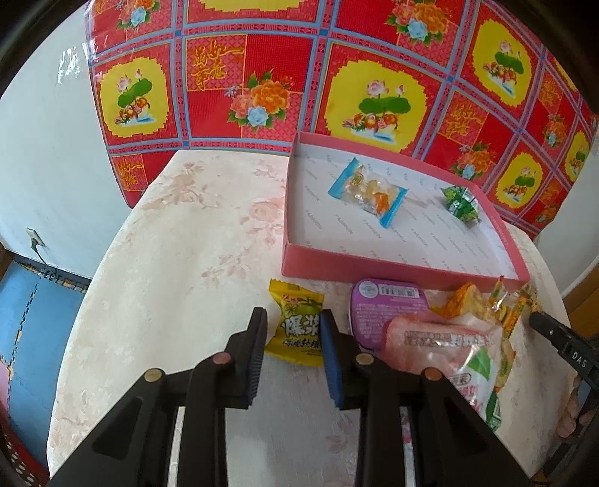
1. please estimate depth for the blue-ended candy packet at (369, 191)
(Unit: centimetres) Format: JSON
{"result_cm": 20.0}
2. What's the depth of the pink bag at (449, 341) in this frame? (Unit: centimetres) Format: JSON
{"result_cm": 8.5}
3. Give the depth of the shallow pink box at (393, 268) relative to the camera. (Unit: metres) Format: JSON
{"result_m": 0.136}
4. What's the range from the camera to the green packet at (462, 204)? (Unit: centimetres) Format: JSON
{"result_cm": 21.5}
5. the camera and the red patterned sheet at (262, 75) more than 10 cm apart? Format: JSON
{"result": true}
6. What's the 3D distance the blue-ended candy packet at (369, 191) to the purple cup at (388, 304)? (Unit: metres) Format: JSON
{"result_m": 0.114}
